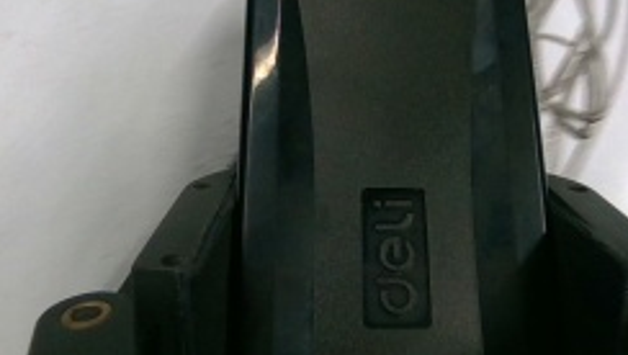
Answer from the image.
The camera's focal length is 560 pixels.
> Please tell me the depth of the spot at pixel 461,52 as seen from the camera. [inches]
about 3.3 in
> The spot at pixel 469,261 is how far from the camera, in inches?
about 2.9 in
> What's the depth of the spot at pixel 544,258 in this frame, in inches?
about 2.9 in
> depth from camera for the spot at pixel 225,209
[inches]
about 3.2 in
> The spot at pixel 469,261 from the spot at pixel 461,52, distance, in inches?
about 1.3 in
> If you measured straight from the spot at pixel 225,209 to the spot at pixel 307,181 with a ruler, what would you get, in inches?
about 0.5 in
